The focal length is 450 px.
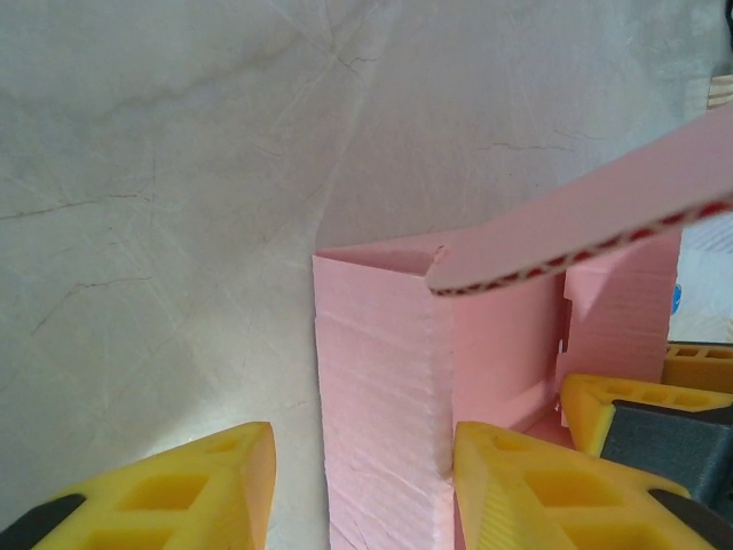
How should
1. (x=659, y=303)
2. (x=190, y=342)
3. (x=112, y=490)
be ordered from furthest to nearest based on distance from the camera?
(x=659, y=303)
(x=190, y=342)
(x=112, y=490)

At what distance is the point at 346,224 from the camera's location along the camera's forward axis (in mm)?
121

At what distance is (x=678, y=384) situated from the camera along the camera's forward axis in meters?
0.191

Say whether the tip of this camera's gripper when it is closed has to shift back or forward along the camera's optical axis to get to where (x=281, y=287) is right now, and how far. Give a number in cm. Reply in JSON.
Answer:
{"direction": "forward", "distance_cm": 1.7}

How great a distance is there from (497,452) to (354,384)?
0.042 m

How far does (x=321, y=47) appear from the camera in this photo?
107 mm

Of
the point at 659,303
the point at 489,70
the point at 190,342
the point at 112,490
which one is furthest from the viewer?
the point at 659,303

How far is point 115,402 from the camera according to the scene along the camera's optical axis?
0.290 feet

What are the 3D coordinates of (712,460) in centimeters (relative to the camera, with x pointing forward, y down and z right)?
(14.3, 5.9, 11.4)

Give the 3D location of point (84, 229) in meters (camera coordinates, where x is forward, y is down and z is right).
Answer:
(0.080, -0.008, -0.050)

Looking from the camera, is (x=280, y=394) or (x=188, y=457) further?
(x=280, y=394)

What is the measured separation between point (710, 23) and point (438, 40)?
0.301 metres

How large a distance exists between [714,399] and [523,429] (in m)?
0.074

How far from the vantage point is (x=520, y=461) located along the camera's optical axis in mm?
71

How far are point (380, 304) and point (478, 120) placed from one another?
0.089 meters

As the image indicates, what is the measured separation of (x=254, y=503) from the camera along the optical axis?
7.7cm

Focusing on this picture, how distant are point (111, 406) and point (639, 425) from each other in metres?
0.166

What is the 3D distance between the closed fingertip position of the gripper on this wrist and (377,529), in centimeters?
3.6

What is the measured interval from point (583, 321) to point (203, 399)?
0.164 meters

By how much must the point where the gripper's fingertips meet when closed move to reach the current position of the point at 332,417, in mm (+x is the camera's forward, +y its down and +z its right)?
(26, 2, -8)

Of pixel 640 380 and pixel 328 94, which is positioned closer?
pixel 328 94

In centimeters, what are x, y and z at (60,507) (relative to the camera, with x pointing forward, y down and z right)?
(6.0, 3.1, -4.1)

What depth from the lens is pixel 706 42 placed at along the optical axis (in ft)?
1.019

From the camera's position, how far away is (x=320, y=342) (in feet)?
0.379

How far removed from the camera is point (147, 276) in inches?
3.50

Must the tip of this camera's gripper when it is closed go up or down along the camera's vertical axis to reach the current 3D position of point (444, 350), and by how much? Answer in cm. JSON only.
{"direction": "up", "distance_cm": 2.1}

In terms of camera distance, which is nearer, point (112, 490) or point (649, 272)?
point (112, 490)
